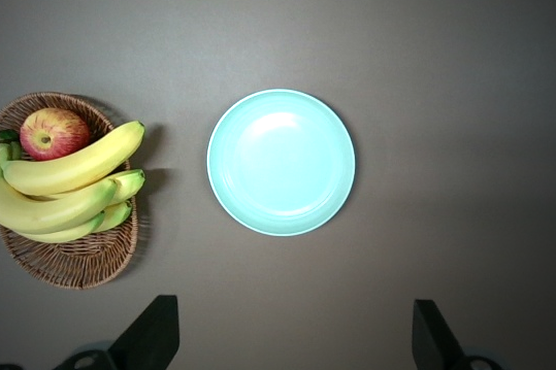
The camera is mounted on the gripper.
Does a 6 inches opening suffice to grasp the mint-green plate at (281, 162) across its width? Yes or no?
No.
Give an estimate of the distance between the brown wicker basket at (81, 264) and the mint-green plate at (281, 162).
Around 13.2 inches.
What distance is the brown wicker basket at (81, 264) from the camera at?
Around 23.1 inches.
